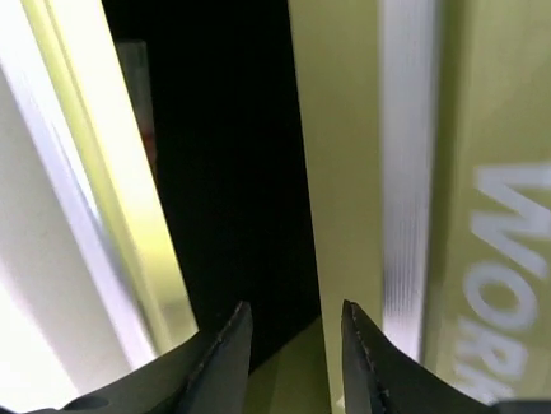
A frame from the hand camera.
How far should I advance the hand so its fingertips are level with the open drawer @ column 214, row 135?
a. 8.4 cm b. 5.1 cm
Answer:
a
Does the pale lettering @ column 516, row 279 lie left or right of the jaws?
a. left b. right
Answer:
b
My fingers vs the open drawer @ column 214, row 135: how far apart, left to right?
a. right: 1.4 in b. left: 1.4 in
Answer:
b
